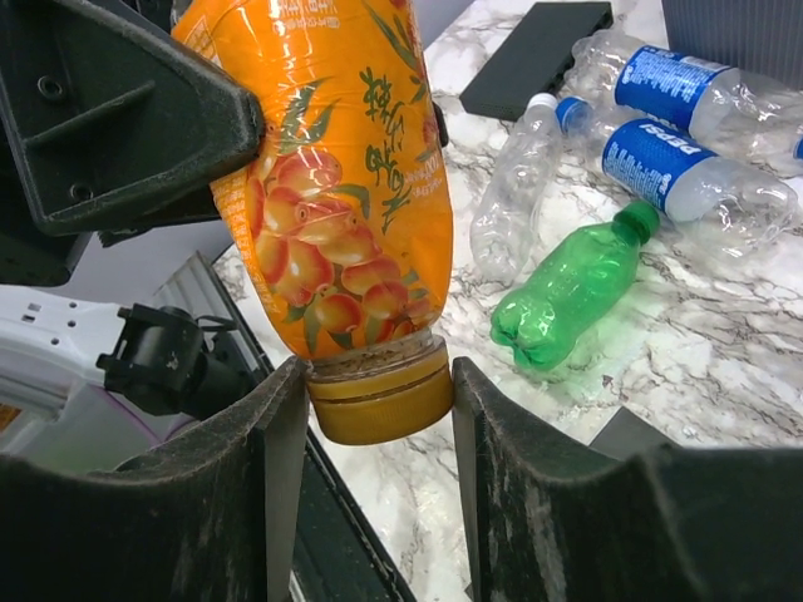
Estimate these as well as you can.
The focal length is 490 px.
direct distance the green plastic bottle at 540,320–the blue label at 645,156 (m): 0.16
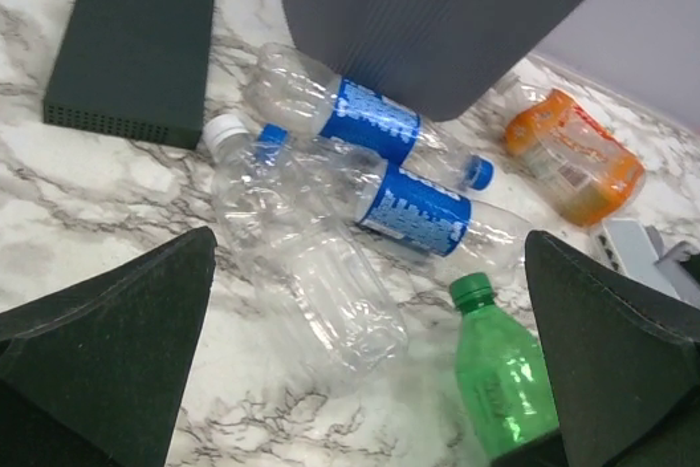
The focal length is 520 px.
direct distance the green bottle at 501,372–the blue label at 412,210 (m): 0.13
